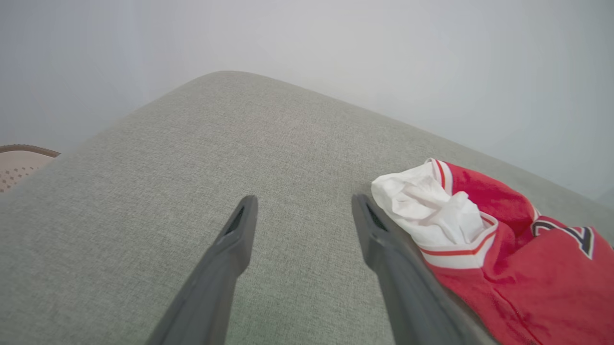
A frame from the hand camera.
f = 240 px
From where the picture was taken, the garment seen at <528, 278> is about 173 mm away.
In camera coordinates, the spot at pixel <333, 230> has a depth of 214 mm.
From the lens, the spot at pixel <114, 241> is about 172 mm away.
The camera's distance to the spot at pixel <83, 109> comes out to 620 mm.
